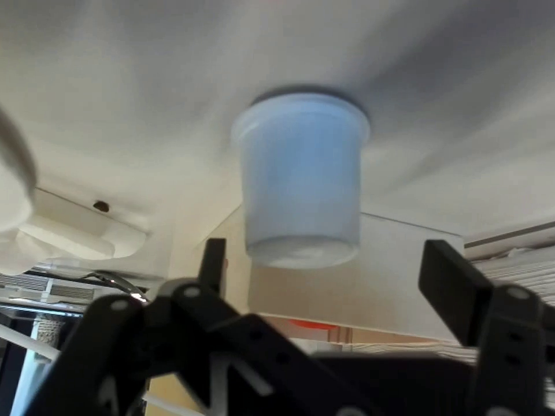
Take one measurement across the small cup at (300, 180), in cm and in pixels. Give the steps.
Real span ≈ 6.3 cm
Edges: (300, 88), (300, 268)
Span in the image = 268 - 88 = 180 px
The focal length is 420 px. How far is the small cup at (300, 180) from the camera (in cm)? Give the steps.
Distance = focal length × real span / span in the image = 420 × 6.3 / 180 = 14.7 cm
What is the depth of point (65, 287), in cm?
55.8
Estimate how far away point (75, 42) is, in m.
0.126
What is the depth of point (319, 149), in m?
0.138
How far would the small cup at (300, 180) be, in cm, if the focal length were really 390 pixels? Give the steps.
Distance = focal length × real span / span in the image = 390 × 6.3 / 180 = 13.7 cm
